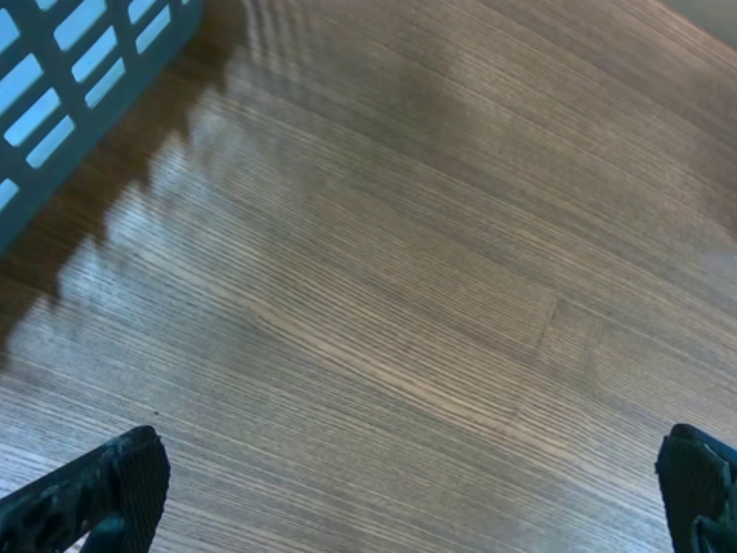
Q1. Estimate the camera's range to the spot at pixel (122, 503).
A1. About 9 cm.

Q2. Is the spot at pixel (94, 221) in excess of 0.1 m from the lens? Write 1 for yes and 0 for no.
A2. 1

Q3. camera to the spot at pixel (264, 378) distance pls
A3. About 27 cm.

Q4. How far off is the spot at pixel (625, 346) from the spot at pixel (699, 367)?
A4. About 6 cm.

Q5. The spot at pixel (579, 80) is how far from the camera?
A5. About 36 cm.

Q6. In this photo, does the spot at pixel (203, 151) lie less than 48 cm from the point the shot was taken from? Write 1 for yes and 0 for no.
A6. 1

